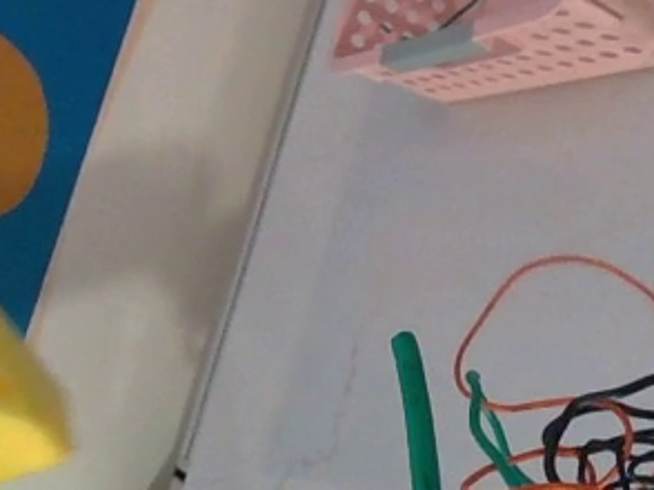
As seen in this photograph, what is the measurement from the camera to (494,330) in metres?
0.45

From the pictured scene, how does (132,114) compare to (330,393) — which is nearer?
(330,393)

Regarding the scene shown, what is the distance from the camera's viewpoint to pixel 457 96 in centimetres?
51.8

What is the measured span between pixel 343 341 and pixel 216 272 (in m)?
0.29

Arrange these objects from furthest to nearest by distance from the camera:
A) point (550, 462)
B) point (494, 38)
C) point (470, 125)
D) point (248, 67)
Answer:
point (248, 67)
point (470, 125)
point (494, 38)
point (550, 462)

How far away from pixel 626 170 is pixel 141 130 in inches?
19.76

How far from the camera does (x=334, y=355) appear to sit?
575 mm

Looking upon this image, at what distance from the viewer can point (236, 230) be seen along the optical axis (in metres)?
0.84

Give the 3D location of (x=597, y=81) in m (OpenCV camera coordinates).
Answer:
(0.138, -0.083, 0.432)

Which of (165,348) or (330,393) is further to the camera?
(165,348)

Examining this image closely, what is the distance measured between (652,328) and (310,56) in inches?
20.16

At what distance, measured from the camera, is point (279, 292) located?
0.67m

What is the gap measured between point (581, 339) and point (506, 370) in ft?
0.17

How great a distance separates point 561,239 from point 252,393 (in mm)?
313

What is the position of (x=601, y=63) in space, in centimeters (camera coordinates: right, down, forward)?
(13.2, -8.7, 40.5)

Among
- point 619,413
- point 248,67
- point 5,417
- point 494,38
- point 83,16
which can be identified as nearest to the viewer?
point 5,417

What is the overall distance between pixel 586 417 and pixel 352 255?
247mm

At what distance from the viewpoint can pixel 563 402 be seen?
15.37 inches

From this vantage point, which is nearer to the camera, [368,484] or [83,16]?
[368,484]

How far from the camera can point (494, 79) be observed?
46.6cm

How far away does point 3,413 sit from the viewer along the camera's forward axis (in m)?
0.18

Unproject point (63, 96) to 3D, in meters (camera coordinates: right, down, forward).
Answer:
(-0.219, -0.124, 0.760)

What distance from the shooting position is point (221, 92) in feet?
2.71
